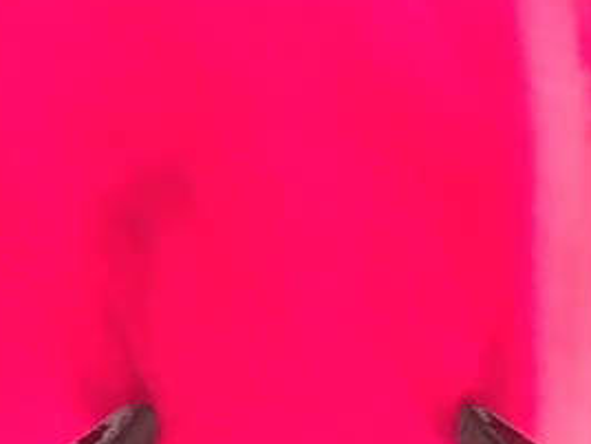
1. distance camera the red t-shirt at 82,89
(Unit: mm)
About 148 millimeters
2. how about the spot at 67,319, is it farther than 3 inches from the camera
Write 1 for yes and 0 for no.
1
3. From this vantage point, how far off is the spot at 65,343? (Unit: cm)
About 15 centimeters
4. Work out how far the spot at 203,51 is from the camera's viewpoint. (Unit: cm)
About 15 centimeters
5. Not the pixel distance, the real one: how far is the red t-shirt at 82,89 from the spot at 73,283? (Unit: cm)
About 3 centimeters
